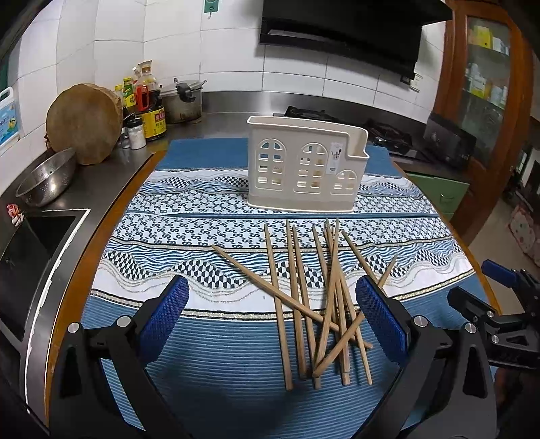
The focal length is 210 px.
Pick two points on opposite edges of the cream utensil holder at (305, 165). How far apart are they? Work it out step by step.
Real size ≈ 15.8 cm
Edge pixels: (304, 212), (309, 119)
Size in the image = √((309 − 304)² + (212 − 119)²) = 93 px
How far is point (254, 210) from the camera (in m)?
0.350
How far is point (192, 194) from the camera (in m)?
0.370
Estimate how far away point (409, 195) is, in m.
0.430
